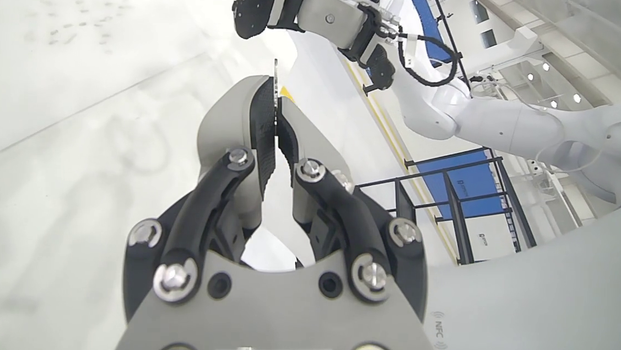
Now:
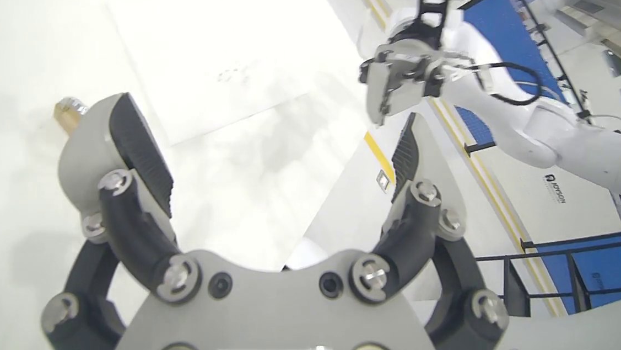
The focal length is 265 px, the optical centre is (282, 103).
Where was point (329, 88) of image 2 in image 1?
[234, 43]
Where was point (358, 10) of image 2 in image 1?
out of view
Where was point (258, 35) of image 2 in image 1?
out of view
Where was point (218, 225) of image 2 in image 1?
[79, 268]
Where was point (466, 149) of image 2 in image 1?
[364, 89]
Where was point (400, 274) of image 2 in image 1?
on the gripper
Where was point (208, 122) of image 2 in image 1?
[37, 114]
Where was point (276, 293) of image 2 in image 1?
on the gripper
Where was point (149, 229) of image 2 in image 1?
on the gripper
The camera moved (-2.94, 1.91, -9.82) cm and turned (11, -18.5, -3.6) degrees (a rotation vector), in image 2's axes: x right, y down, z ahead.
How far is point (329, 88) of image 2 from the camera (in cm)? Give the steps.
Match in image 1: (234, 43)
Lens distortion: small
Corrected for the turn = (234, 43) rotated by (-11, 18.5, 3.6) degrees = (323, 95)
Parallax in y = 95 - 88 = 7 px, too small to triangulate
Estimated depth: about 58.5 cm
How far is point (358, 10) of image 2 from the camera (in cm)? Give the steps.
Match in image 1: out of view, so can't triangulate
Estimated depth: about 281.4 cm
